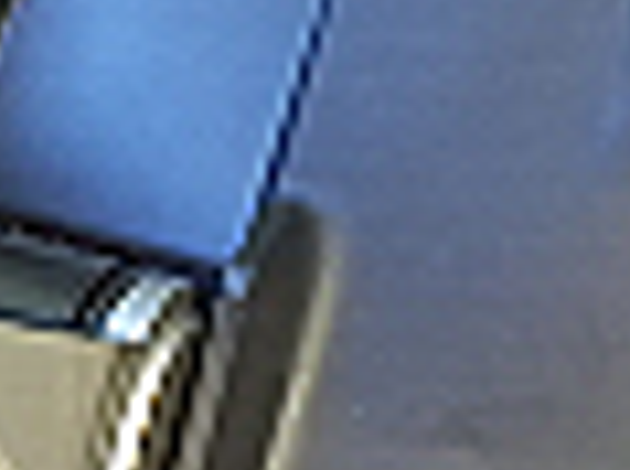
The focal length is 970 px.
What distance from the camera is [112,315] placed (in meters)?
0.350

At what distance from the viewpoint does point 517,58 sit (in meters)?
0.438

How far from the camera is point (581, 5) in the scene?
438mm

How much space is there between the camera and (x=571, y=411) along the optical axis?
0.404 meters

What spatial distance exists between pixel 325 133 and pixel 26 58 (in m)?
0.163

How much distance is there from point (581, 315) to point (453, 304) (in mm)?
48

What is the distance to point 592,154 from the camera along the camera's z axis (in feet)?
1.395

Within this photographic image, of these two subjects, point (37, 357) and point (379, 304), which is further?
point (379, 304)

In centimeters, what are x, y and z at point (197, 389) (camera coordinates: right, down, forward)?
(-4.7, 6.2, 38.6)

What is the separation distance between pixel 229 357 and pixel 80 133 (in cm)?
13.4

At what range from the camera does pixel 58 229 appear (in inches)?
16.89

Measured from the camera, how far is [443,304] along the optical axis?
415mm

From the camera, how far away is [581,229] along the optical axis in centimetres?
41.9

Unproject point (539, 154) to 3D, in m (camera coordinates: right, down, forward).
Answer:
(0.090, -0.033, 0.427)

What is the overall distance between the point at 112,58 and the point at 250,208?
0.111 metres

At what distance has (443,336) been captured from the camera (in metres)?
0.412

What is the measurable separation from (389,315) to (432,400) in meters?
0.038

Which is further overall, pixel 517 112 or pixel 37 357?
pixel 517 112

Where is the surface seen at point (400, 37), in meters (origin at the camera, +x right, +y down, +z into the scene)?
(0.036, -0.089, 0.450)

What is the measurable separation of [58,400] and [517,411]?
18.5cm
